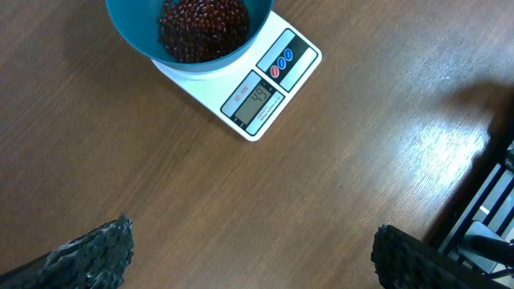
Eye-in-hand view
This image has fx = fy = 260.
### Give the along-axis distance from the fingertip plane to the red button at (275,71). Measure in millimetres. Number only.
272

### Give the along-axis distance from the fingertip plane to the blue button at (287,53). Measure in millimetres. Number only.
285

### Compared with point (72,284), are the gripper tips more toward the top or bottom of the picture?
top

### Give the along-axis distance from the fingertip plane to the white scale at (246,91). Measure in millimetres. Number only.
256

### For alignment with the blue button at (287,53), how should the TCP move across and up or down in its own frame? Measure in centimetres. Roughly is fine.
right 4, then up 3

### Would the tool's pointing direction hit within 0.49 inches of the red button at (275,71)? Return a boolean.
false

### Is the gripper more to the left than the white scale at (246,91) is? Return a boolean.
false

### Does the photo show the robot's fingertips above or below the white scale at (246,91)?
below

